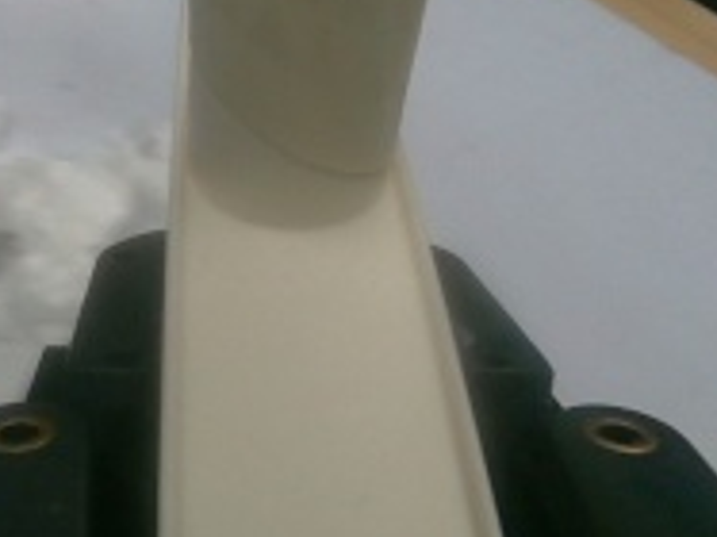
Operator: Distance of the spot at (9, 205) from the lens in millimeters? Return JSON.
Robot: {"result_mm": 264}
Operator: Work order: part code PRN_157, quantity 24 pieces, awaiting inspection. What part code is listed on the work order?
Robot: PRN_157
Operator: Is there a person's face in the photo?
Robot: No, there isn't.
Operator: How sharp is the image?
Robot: The image is soft and blurry, with little fine detail.
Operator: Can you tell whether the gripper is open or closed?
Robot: No, it isn't clear from this view.
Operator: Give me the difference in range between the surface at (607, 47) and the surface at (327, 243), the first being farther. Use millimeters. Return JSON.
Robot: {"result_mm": 334}
